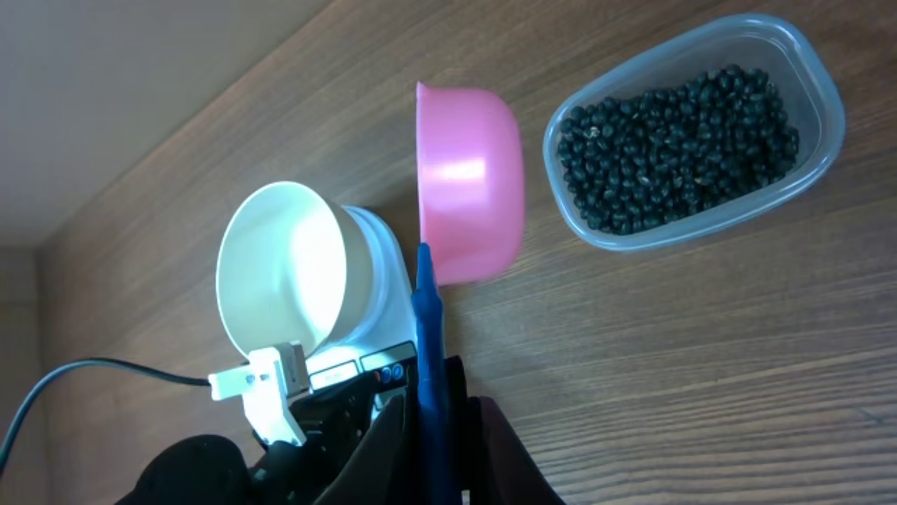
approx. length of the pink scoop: 0.062 m
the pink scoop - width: 0.033 m
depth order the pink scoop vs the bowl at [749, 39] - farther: the bowl
